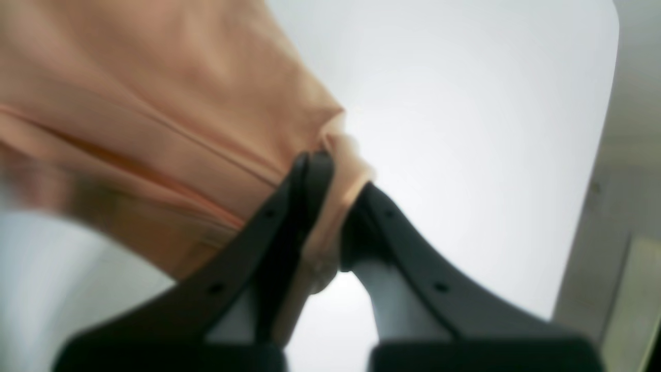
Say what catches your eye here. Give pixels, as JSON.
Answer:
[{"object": "T-shirt", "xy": [155, 113]}]

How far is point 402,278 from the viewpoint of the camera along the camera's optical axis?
0.063 metres

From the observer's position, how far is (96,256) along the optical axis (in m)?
0.230

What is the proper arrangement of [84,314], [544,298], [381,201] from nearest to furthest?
[381,201] < [84,314] < [544,298]

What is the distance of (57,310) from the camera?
22.3 centimetres

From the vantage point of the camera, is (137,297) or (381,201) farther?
(137,297)

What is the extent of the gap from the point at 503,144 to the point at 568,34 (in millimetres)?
208

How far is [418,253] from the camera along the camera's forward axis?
6.9 centimetres

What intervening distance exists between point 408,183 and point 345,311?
16.3 centimetres

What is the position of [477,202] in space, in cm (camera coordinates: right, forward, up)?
(19.4, 37.4, -2.1)

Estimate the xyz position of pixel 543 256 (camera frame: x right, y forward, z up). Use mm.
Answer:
(325, 430, -106)

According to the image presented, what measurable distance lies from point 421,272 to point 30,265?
29.9 centimetres

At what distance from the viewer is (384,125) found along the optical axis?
317 millimetres

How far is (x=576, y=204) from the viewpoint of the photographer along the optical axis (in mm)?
449

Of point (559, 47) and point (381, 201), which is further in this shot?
point (559, 47)

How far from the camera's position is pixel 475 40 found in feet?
1.157

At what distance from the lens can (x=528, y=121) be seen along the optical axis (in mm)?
396

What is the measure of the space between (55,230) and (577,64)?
66.5cm
